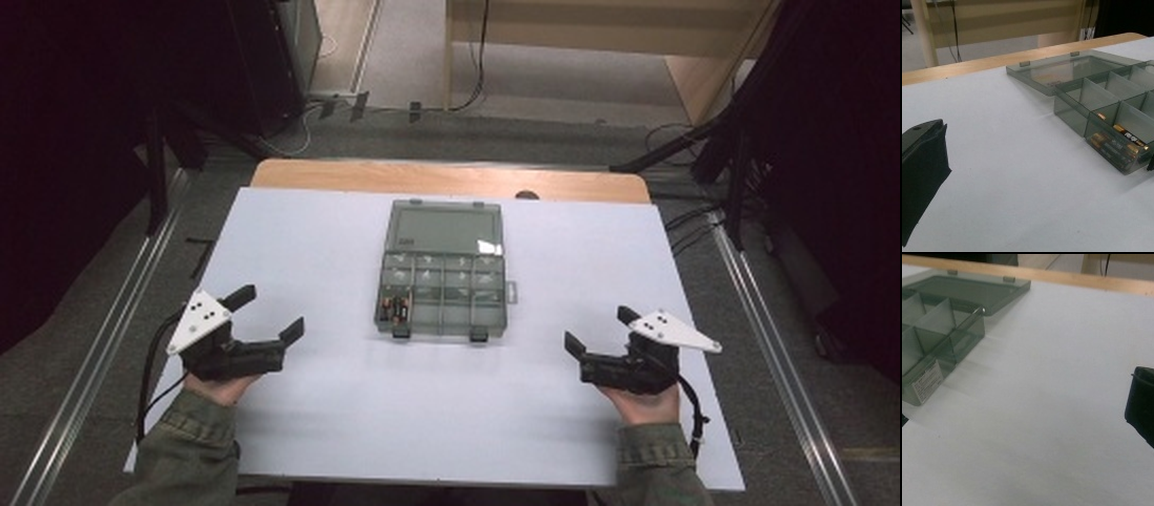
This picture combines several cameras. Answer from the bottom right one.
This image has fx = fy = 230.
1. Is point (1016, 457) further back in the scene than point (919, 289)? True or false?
false
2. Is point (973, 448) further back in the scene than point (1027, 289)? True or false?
false
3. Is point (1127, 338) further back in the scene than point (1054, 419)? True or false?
true
